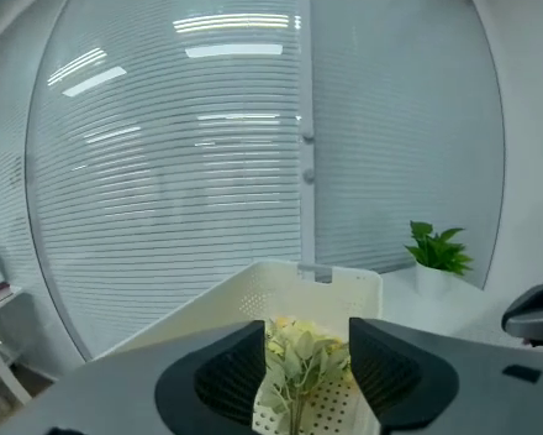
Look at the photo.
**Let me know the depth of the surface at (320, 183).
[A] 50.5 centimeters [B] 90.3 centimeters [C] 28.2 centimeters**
A

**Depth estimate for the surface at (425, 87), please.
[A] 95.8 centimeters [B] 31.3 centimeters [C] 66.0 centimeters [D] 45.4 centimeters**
D

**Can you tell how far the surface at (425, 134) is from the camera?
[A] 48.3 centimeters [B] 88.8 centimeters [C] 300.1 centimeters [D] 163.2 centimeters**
A

